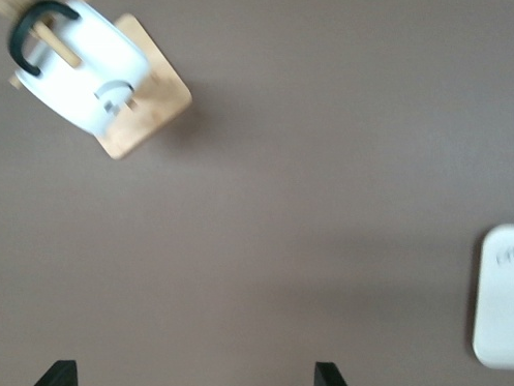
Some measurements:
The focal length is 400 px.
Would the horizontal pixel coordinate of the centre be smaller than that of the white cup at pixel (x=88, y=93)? No.
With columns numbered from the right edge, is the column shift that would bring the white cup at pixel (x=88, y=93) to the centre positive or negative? Negative.
